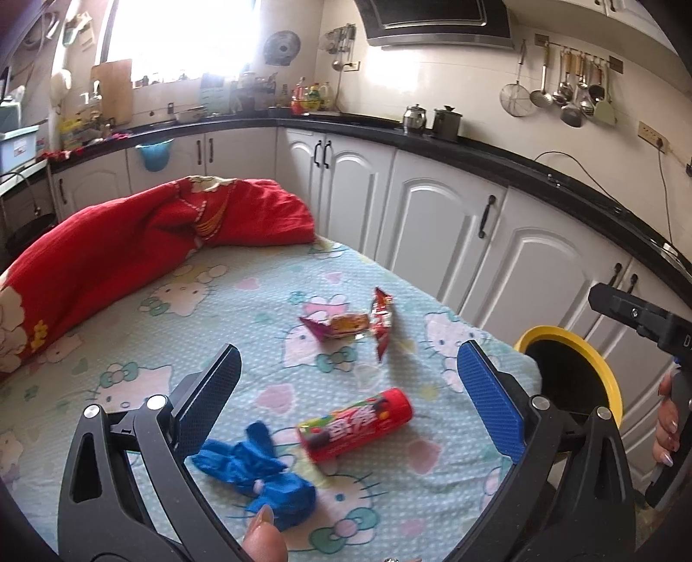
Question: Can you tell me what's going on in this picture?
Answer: A gripper with blue pads is held over a cartoon-patterned cloth with a few small items on it, in a kitchen with white cabinets.

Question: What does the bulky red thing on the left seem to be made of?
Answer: Soft fabric

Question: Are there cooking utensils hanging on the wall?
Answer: Yes, several utensils hang from a rail on the wall.

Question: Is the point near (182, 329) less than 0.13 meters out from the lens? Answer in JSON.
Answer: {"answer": false}

